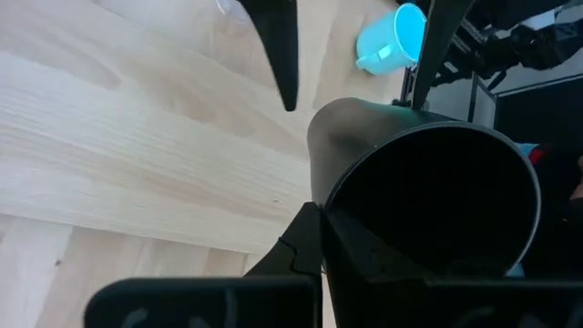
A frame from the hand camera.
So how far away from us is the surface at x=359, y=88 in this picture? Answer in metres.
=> 0.499 m
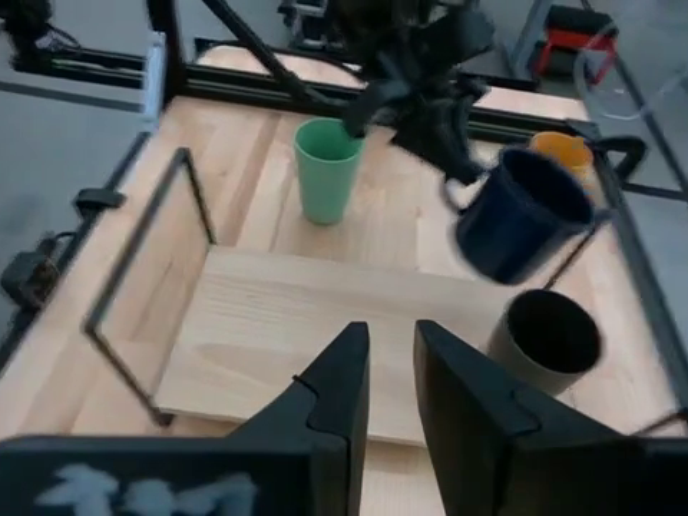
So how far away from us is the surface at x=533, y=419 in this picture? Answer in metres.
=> 0.061 m
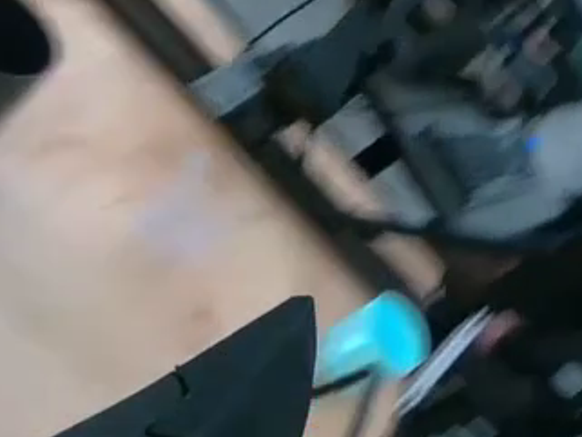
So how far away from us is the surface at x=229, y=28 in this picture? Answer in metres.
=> 0.876 m
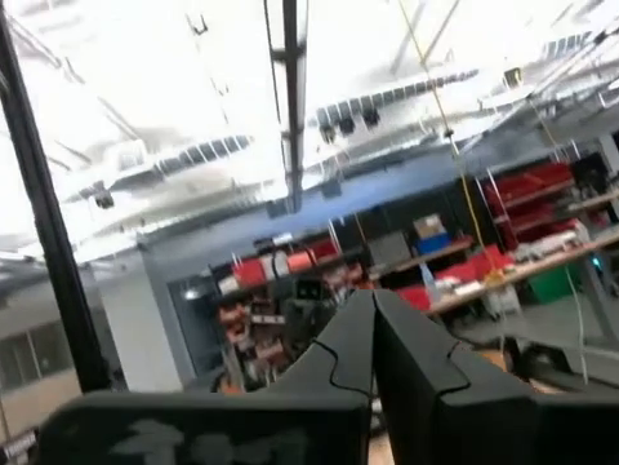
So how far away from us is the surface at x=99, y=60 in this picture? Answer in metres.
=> 2.902 m
